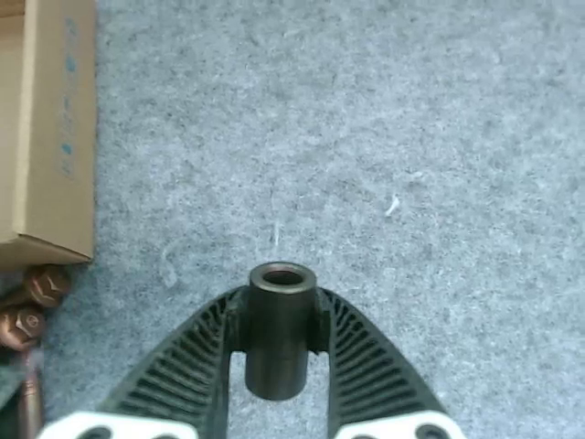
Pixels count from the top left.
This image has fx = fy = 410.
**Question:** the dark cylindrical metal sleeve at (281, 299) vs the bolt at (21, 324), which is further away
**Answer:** The bolt is the farther one.

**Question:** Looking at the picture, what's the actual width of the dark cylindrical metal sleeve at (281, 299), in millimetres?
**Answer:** Somewhere near 16 millimetres.

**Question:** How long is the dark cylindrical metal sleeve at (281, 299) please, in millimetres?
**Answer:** It measures roughly 39 millimetres.

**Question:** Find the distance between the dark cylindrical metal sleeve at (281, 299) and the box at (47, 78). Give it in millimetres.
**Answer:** Somewhere around 148 millimetres.

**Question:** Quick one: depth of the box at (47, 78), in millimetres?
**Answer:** It's about 176 millimetres away.

